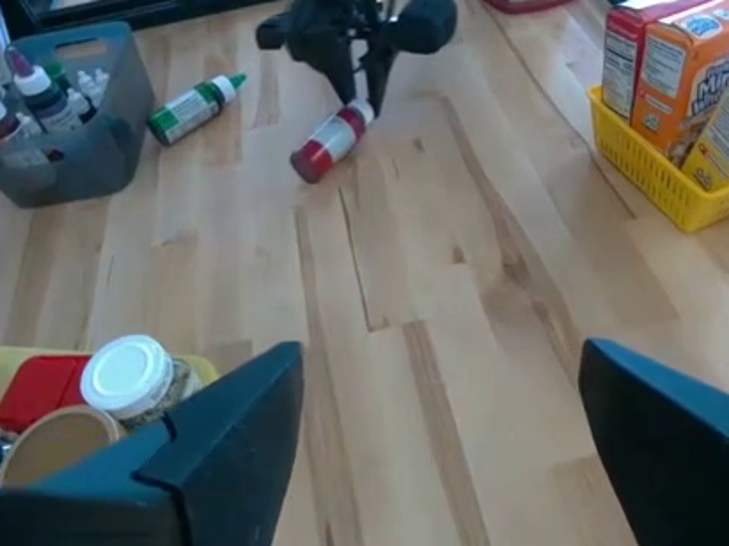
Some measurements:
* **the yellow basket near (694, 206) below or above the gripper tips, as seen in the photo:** above
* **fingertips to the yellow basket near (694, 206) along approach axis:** 32 cm
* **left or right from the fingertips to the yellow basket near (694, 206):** right
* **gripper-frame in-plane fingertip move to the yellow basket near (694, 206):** right: 21 cm; down: 5 cm
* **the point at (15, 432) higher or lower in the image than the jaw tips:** lower
